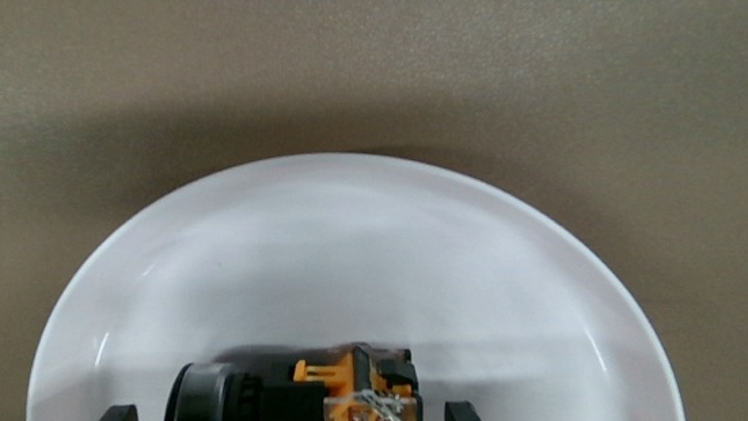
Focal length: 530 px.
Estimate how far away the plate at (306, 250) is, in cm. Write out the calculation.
True size ≈ 16.6 cm
Edges: (38, 349), (661, 349)
Apparent size = 661 - 38 = 623 px
Depth = focal length · true size / apparent size = 530 · 16.6 / 623 = 14.1 cm
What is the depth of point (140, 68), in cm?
14.5
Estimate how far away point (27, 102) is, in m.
0.150
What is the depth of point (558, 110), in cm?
13.8
